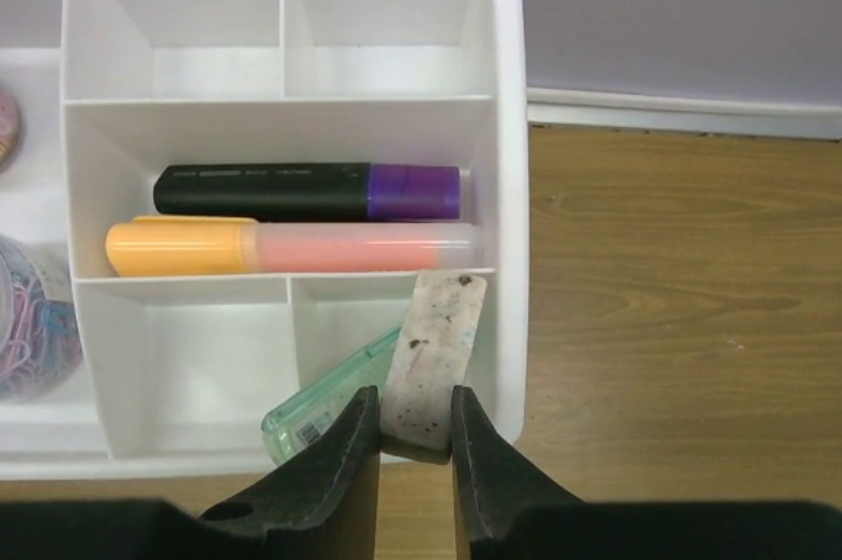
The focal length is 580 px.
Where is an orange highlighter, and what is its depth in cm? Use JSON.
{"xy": [152, 245], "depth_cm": 17.0}
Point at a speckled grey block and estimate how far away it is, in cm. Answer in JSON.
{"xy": [441, 325], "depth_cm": 14.8}
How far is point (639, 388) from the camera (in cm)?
42.0
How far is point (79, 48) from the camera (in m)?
0.17
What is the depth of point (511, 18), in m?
0.16
